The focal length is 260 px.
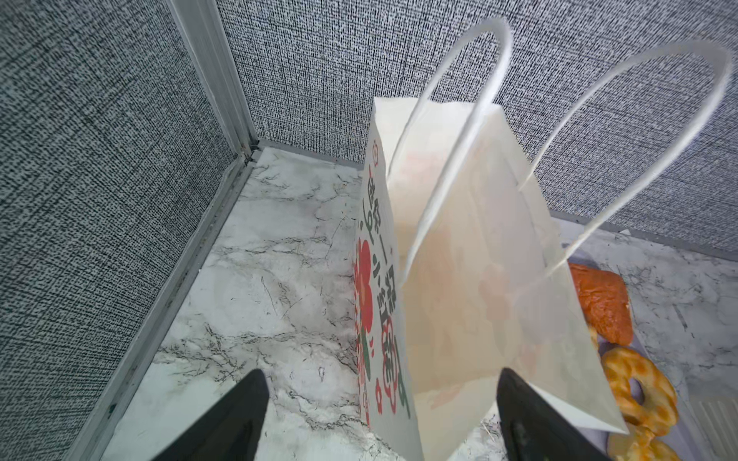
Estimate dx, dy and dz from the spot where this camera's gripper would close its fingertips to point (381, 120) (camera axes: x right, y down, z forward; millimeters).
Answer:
(2, -132, 100)

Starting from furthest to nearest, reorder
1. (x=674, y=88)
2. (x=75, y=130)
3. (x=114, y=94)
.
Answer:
(x=674, y=88) > (x=114, y=94) > (x=75, y=130)

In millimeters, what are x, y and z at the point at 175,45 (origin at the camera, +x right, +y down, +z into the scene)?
(-280, -244, 352)

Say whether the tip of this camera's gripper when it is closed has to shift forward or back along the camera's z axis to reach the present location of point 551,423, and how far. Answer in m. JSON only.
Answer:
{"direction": "back", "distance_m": 0.026}

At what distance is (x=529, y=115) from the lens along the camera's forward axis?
16.61 inches

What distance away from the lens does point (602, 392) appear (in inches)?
4.78

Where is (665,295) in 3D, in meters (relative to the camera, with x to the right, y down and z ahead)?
(0.535, 0.103, 0.482)

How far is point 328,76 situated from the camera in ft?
1.368

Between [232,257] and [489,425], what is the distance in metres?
0.428

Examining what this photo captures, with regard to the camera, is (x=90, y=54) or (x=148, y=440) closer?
(x=90, y=54)

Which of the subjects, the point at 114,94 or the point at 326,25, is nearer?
the point at 114,94

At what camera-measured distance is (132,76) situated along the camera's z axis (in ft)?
0.992

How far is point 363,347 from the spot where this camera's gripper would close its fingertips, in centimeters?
17.1

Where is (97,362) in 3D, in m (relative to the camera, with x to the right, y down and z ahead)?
(-0.360, 0.149, 0.328)

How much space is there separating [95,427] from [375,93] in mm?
579

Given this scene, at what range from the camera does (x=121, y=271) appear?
0.337 m

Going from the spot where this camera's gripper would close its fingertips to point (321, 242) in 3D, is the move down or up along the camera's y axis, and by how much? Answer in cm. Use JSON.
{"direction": "up", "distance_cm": 4.0}

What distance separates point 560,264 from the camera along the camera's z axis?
150 mm

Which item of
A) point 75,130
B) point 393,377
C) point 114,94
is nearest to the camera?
point 393,377

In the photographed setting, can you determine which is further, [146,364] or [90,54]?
[146,364]

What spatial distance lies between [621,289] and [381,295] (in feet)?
1.520

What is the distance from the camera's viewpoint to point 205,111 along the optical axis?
1.421 feet

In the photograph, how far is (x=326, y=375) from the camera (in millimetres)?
342

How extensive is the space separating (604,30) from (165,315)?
0.679 metres

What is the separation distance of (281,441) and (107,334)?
26.3 centimetres

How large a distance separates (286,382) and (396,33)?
1.518ft

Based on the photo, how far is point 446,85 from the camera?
0.404 m
